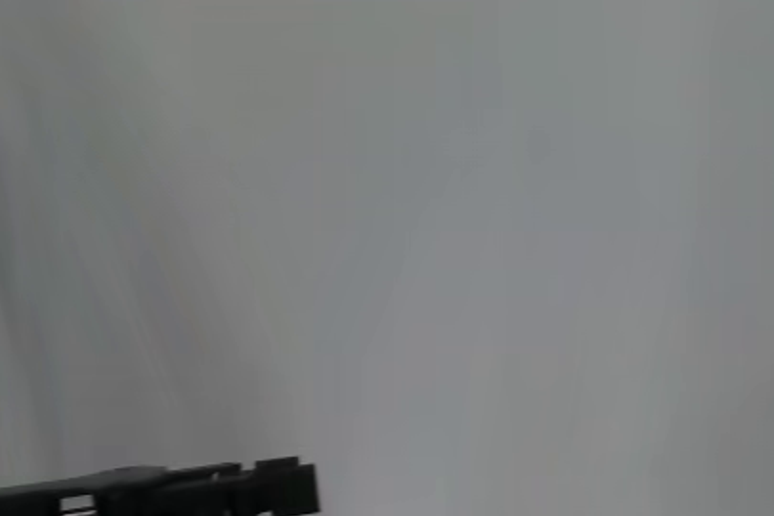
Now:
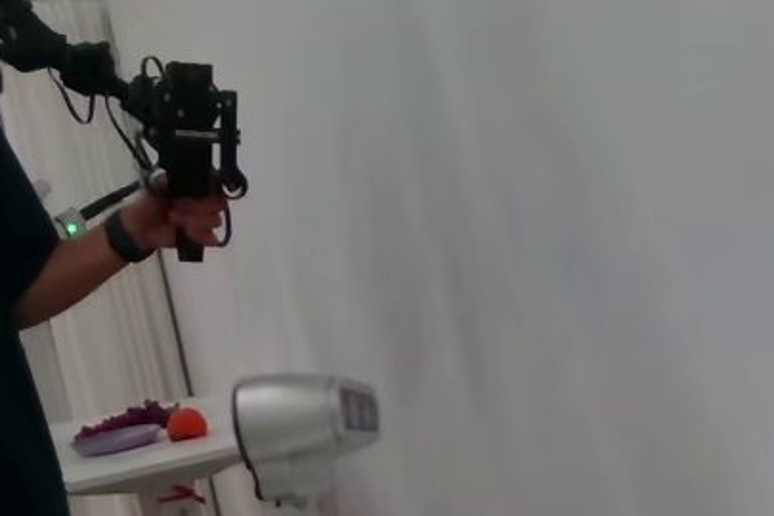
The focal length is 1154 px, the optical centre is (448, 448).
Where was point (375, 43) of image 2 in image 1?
out of view
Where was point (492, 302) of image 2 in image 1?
[20, 226]
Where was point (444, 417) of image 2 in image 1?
out of view
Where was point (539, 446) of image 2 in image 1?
[77, 380]
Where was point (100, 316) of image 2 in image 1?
out of view
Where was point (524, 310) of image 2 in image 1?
[53, 235]
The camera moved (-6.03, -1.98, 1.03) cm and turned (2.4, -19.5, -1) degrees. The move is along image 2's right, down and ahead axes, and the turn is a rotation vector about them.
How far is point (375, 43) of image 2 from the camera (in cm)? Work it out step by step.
Match in image 1: out of view, so can't triangulate
Depth by eye ≈ 147.4 cm
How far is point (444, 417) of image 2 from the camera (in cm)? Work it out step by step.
Match in image 1: out of view, so can't triangulate
Depth by eye ≈ 154.8 cm
